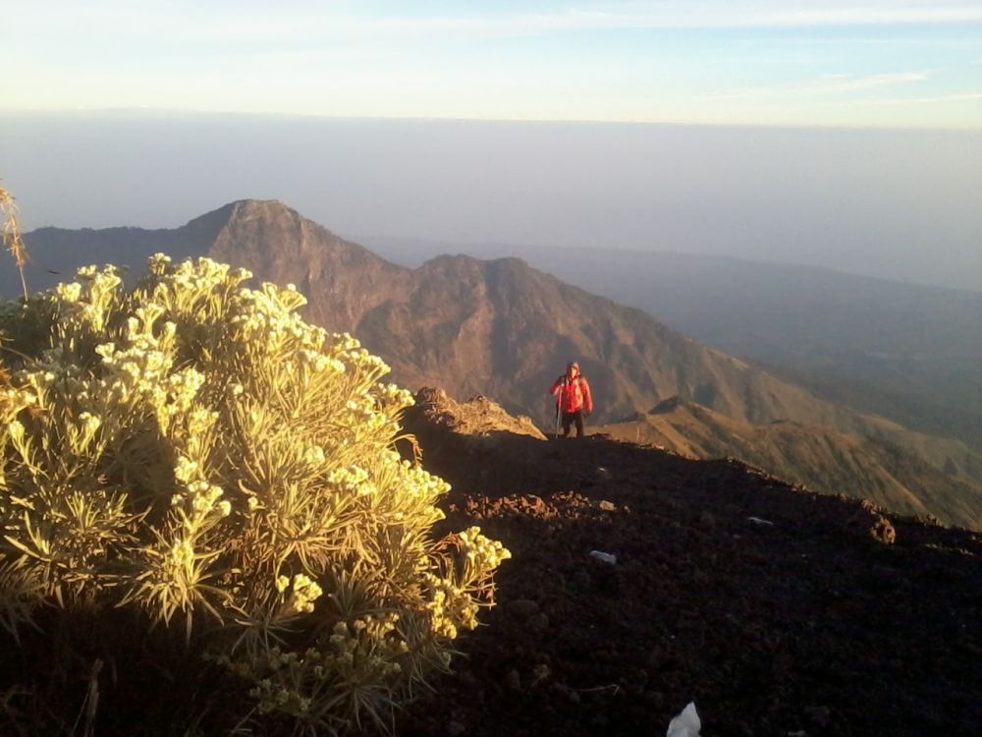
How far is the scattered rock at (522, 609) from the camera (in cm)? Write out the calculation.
Edges: (507, 608), (539, 608)
Physical span ≈ 16.8 cm
Span in the image = 539 - 507 = 32 px
Focal length ≈ 800 px
Depth = focal length · physical span / span in the image = 800 · 16.8 / 32 = 420.0 cm
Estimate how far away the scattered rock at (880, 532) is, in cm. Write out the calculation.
Edges: (882, 516), (882, 544)
Physical span ≈ 21.5 cm
Span in the image = 544 - 516 = 28 px
Depth = focal length · physical span / span in the image = 800 · 21.5 / 28 = 614.3 cm
